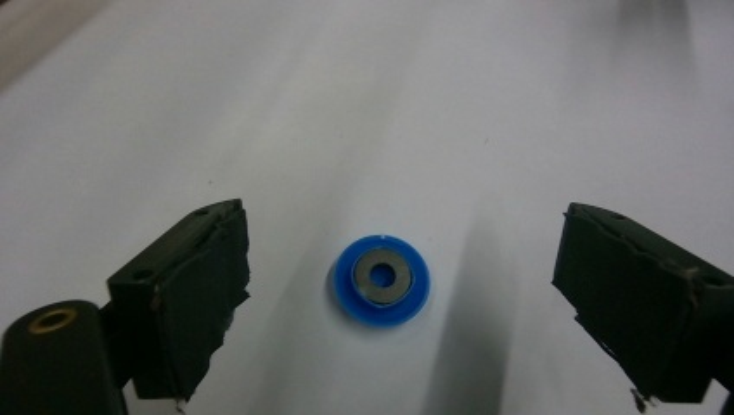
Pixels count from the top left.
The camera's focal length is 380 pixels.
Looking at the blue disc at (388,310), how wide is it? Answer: 1.1 inches
